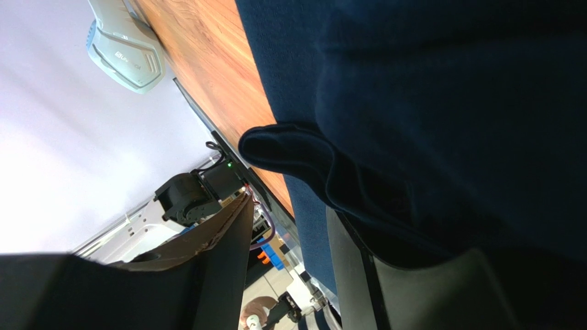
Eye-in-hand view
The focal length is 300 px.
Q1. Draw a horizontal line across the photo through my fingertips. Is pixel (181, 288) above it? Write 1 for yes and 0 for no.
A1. 0

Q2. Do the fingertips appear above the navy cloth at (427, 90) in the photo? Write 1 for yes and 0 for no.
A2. 0

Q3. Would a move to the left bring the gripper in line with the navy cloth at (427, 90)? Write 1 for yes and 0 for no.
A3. 0

